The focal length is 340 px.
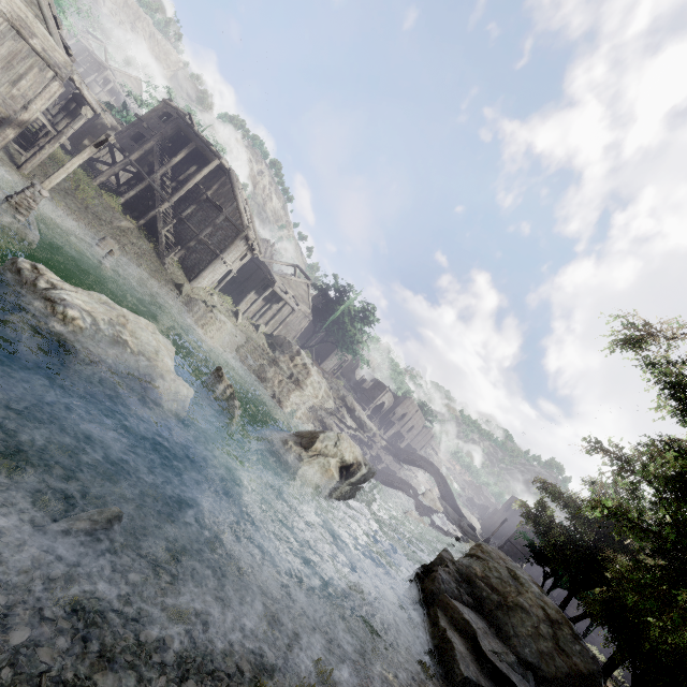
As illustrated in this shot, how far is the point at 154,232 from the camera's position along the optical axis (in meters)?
29.0

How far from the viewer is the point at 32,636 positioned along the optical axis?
155 inches

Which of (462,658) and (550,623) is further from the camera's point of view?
(550,623)

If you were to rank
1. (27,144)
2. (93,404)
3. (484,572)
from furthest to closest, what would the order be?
1. (27,144)
2. (484,572)
3. (93,404)

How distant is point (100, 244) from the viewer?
20.7 meters

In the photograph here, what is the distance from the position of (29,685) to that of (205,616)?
2799mm

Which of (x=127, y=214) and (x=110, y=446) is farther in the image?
(x=127, y=214)

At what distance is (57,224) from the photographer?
1819cm

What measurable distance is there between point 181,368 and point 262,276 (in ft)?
73.7

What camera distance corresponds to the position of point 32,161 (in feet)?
61.2

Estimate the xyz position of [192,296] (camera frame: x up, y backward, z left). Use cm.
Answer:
(380, -2798, 1229)

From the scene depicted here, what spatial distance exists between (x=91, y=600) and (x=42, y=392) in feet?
19.3

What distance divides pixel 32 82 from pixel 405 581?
86.6ft

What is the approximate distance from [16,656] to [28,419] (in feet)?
17.4

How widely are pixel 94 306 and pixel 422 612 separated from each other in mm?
16041

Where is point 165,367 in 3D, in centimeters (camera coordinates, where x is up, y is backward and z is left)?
(-88, -1252, 647)

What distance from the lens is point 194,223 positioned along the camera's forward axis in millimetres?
29422

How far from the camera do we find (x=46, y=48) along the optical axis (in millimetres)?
13523

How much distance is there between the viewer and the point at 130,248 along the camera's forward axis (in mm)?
24000

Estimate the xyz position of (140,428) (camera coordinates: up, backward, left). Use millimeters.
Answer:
(-2636, -10609, 6283)

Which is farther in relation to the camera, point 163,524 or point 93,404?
point 93,404

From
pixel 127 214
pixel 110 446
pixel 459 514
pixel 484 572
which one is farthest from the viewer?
pixel 459 514

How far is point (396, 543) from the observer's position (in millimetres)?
20750
